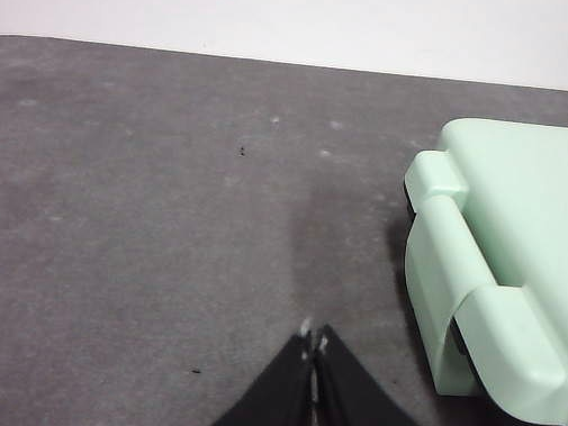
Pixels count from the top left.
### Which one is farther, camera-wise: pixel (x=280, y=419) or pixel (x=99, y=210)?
pixel (x=99, y=210)

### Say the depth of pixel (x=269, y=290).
305 millimetres

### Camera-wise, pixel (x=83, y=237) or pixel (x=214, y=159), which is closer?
pixel (x=83, y=237)

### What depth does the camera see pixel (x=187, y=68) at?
626 millimetres

